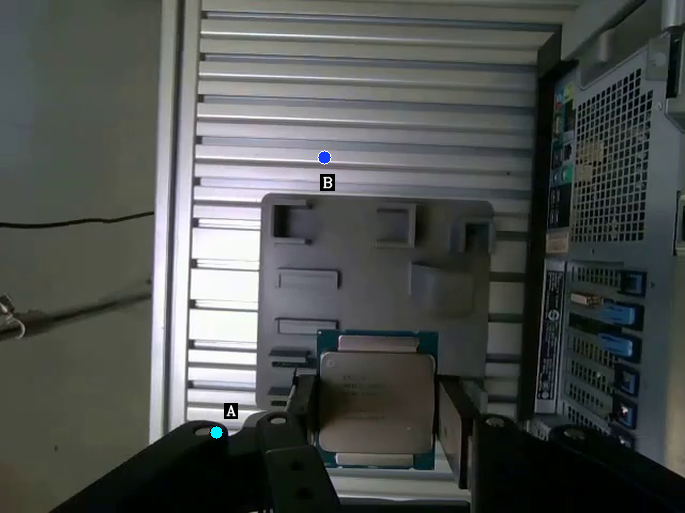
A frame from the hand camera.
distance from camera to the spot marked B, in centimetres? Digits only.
40.3

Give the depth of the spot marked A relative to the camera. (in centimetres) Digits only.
10.3

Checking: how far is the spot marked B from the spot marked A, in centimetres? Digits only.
33.2

